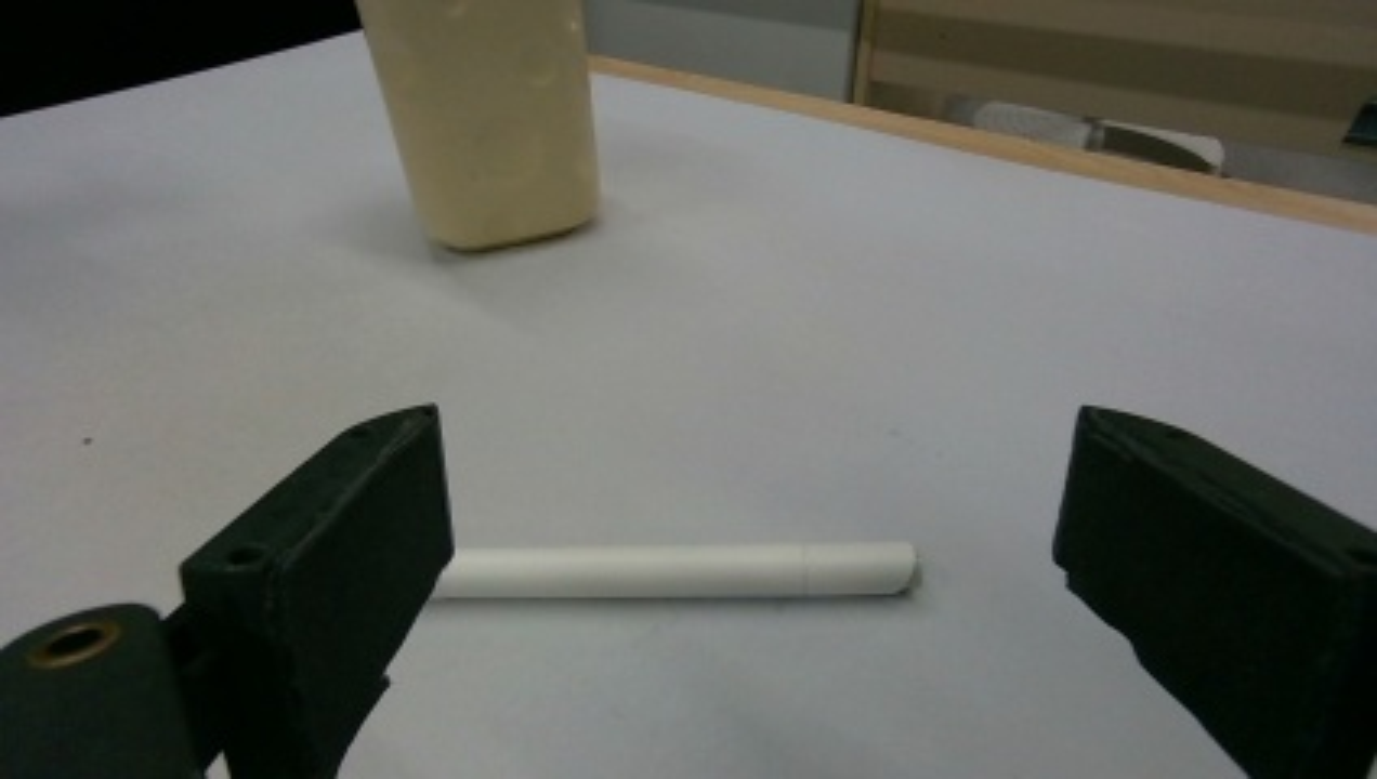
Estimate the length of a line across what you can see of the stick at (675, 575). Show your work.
True span ≈ 1.3 cm
Edge pixels: (675, 545), (675, 597)
Span in the image = 597 - 545 = 52 px
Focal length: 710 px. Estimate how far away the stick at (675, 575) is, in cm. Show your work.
Depth = focal length × true span / span in the image = 710 × 1.3 / 52 = 17.8 cm
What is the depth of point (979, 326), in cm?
26.4
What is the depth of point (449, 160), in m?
0.281
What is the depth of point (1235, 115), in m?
1.124
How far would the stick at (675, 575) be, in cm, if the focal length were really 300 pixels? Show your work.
Depth = focal length × true span / span in the image = 300 × 1.3 / 52 = 7.5 cm
